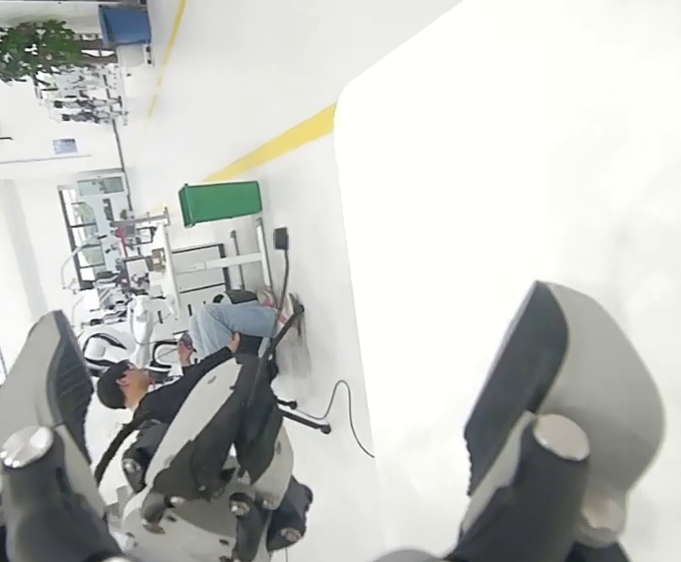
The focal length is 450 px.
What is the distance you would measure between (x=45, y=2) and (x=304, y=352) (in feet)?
14.014

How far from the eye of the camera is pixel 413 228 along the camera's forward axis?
40.6 cm

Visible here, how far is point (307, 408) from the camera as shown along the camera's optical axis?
105.17 inches

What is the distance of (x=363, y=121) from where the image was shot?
17.43 inches

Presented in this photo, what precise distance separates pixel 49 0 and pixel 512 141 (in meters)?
5.313

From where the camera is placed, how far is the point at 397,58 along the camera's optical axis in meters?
0.380

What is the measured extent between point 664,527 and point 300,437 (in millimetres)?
2795

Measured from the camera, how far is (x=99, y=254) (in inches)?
221.33

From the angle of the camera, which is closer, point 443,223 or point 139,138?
point 443,223

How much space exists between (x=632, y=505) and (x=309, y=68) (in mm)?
1948

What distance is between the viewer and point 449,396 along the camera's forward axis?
0.405 meters

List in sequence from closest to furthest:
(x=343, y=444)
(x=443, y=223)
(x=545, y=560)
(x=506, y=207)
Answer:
(x=545, y=560) < (x=506, y=207) < (x=443, y=223) < (x=343, y=444)

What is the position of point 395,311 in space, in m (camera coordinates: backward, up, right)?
(-0.457, -0.031, 0.050)

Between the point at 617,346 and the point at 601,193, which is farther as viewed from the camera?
the point at 601,193

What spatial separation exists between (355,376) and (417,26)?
1397mm

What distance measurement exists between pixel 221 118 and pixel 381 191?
114.16 inches

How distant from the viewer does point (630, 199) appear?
246mm

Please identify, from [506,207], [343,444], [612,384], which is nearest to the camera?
[612,384]

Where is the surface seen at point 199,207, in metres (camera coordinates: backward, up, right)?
(-2.432, 0.415, -0.809)

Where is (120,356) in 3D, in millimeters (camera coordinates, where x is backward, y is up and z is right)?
(-2498, -454, -1328)

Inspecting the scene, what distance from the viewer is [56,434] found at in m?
0.076

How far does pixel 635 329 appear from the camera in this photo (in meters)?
0.256
